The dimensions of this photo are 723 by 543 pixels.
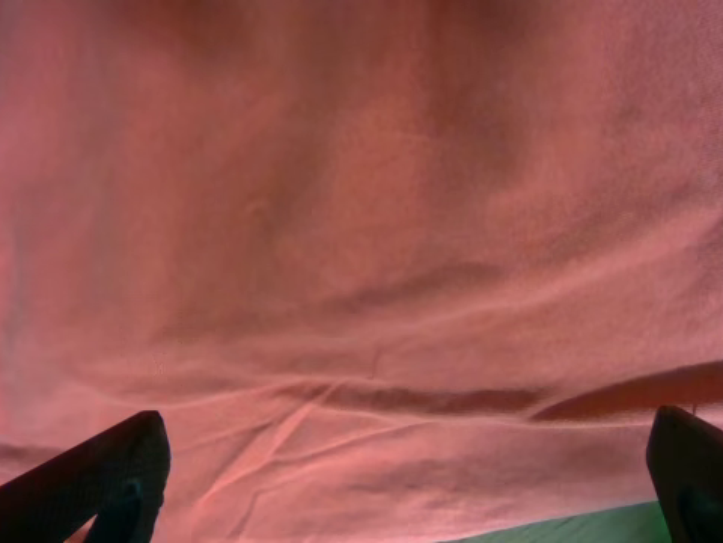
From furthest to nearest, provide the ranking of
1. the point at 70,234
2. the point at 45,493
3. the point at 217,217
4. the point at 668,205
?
the point at 70,234 → the point at 217,217 → the point at 668,205 → the point at 45,493

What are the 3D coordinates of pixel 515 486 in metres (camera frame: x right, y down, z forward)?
(0.071, 0.098, 0.217)

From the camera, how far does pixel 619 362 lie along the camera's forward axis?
0.168 metres

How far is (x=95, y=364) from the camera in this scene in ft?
0.835

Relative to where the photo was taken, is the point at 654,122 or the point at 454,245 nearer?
the point at 654,122

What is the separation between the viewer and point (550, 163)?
13.9 cm

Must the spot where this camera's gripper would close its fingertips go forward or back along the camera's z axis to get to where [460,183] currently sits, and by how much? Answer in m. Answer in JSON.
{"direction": "forward", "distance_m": 0.056}

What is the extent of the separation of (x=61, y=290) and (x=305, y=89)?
0.515 ft

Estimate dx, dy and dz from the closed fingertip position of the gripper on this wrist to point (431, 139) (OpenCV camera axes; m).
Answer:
(0.013, -0.074, 0.051)

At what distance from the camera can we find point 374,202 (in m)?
0.163

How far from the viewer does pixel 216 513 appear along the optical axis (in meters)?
0.304

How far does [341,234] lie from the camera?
0.567 ft

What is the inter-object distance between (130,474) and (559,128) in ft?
0.428

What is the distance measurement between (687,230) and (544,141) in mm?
51

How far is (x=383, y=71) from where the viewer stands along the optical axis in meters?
0.140

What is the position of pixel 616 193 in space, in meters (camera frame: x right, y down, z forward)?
(0.075, -0.023, 0.138)

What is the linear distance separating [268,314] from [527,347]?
103 millimetres

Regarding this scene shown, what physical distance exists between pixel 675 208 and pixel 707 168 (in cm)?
1.4

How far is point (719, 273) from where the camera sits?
0.141 metres

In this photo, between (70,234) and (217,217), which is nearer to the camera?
(217,217)

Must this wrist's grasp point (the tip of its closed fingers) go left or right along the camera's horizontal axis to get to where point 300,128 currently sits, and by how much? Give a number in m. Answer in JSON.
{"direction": "left", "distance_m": 0.027}

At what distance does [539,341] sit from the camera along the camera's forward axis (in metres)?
0.173

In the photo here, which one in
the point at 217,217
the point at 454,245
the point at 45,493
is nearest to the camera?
the point at 45,493

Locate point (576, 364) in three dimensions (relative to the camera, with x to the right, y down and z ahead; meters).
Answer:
(0.079, 0.034, 0.173)

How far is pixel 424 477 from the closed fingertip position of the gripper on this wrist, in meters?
0.153

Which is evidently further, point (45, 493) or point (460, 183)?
point (460, 183)

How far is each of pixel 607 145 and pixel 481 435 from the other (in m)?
0.130
